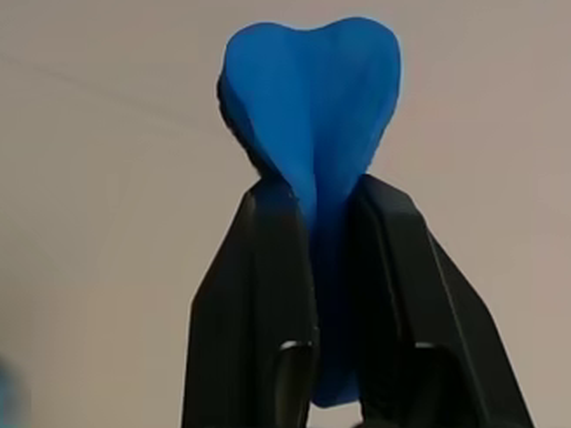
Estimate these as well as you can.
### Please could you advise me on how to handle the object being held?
Grip it gently; it looks soft.

### What depth does the camera see pixel 307,65 at? A rough figure will do. Use a full sentence.
The estimated depth of pixel 307,65 from the camera is 132 mm.

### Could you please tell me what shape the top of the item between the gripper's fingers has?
Its top has two rounded lobes with a dip between them, rather like a heart.

### From where this photo was taken, how far away is the spot @ 310,96? A rough figure will do. Use a full sentence.
The depth of the spot @ 310,96 is 129 mm.

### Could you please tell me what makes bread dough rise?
Usually yeast, which releases gas.

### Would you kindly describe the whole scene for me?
Two dark gripper fingers are pinching a soft-looking blue object in the middle of the view. Behind them is a plain, pale beige surface, with a blurry bluish patch at the lower left edge.

